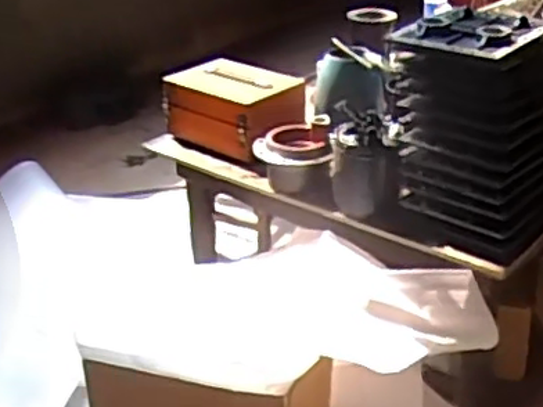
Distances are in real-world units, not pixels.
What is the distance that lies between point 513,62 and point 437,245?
13.41 inches

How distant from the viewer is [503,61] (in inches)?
50.31

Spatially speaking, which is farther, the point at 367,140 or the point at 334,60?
the point at 334,60

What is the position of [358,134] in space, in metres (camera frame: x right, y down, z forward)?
(0.157, -0.124, 1.453)

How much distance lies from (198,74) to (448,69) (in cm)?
62.5

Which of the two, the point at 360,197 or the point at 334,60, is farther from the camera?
the point at 334,60

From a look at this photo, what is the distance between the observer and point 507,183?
1.33 metres

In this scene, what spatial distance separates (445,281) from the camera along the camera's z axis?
1.41 m

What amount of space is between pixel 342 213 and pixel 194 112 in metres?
0.44

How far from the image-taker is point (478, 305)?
1411mm

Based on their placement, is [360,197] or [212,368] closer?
[212,368]

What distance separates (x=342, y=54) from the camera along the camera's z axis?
172.7cm

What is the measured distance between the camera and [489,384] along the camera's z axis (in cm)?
180.7

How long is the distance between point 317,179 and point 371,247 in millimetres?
171

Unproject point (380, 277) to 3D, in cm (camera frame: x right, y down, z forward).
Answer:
(19.6, 13.3, 146.0)

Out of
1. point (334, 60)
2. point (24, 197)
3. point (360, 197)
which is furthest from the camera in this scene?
point (24, 197)

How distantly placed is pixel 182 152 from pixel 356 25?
0.56 metres

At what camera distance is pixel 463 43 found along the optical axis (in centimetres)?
131.8

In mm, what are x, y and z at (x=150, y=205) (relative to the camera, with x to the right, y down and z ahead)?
(-391, 5, 2625)

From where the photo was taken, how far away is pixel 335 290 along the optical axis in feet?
4.91

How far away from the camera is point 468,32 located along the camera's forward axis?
4.405 ft

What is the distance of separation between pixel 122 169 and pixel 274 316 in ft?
5.13

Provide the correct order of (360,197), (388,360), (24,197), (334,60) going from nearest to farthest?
(388,360)
(360,197)
(334,60)
(24,197)
